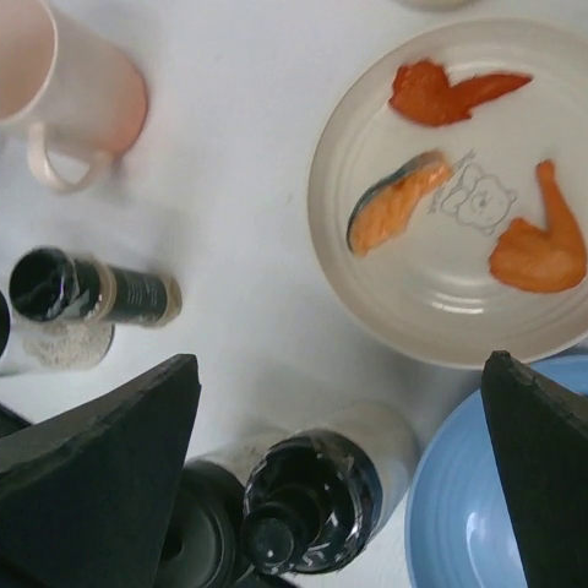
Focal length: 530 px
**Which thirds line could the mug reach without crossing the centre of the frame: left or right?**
Left

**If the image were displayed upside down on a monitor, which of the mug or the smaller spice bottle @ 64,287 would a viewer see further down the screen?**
The mug

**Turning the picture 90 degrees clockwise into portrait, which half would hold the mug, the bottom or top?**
Top

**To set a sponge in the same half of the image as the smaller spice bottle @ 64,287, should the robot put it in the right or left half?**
Left

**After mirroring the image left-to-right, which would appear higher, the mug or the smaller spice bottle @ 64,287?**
The mug

